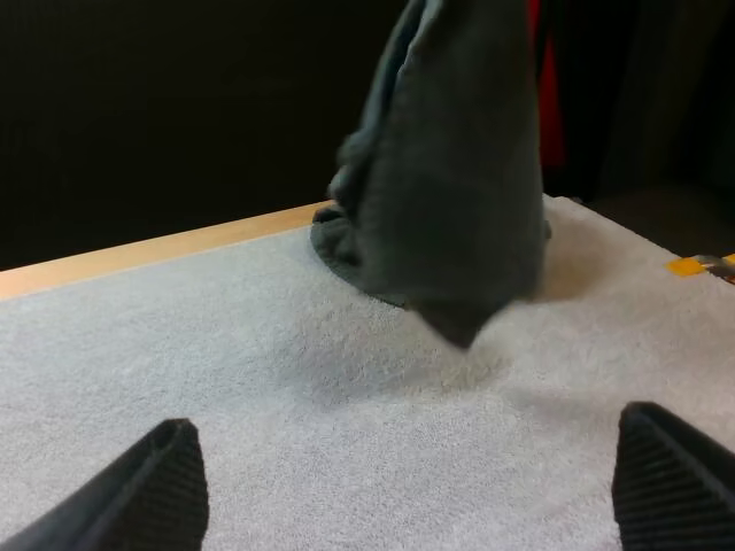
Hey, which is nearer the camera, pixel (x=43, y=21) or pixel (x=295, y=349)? pixel (x=295, y=349)
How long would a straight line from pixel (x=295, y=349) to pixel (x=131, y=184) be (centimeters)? 38
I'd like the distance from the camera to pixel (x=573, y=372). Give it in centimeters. 60
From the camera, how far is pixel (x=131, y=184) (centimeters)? 86
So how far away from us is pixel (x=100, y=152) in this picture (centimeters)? 83
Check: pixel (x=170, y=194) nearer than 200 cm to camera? yes
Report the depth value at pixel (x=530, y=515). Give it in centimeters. 47
